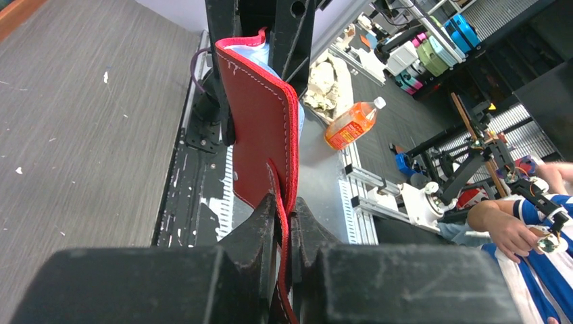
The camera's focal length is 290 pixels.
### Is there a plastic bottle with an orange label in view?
Yes, there's a bottle with an orange label lying on its side.

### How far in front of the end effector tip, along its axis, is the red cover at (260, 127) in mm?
10 millimeters

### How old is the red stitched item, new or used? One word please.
Unknown

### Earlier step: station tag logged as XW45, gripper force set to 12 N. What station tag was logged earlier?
The station tag logged was XW45.

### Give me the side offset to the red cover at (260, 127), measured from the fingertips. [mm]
left: 9 millimeters

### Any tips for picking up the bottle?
Grip it gently around the middle of the body so the plastic doesn't crush, and keep it level while lifting.

